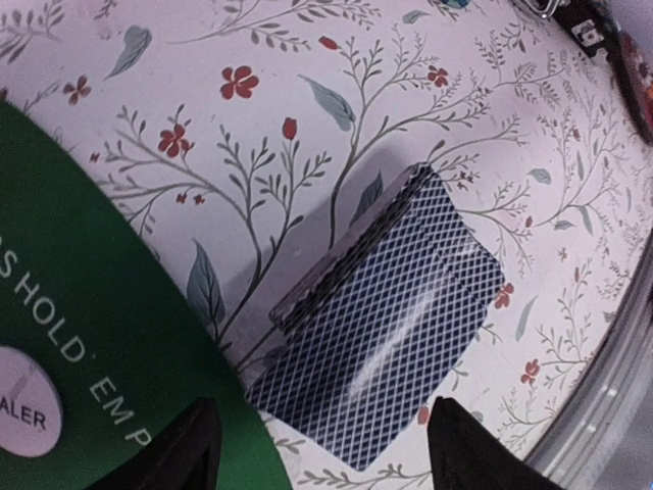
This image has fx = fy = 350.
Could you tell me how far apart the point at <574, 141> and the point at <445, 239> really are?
roughly 18.3 centimeters

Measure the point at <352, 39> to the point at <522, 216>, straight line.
roughly 13.6 centimeters

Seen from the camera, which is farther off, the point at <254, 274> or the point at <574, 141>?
the point at <574, 141>

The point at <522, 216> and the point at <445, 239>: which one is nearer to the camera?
the point at <445, 239>

